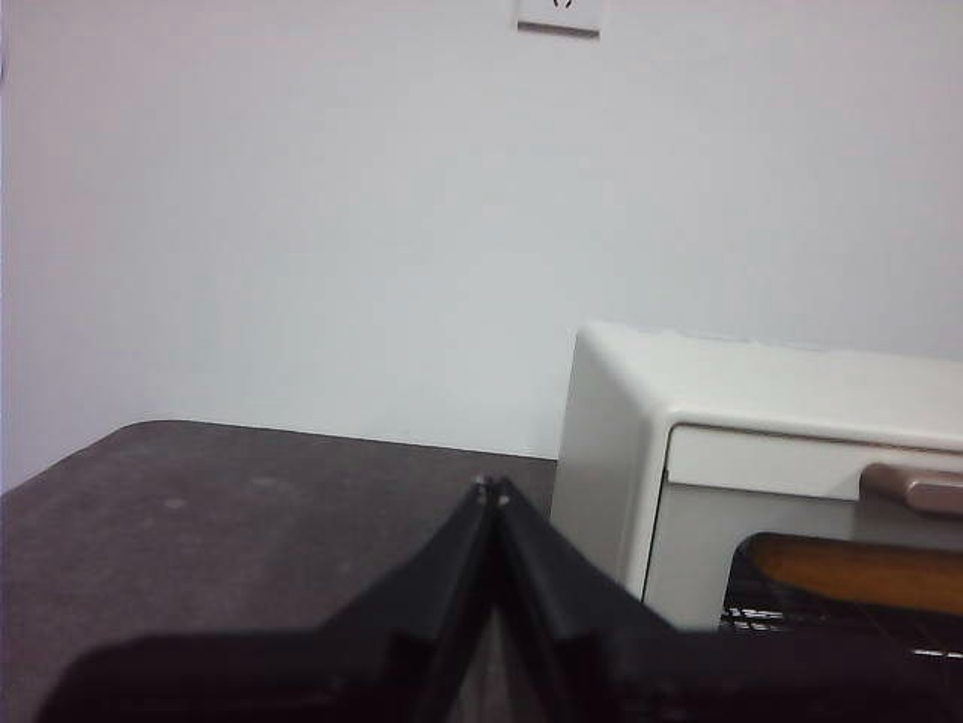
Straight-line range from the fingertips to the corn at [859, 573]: 27.2 centimeters.
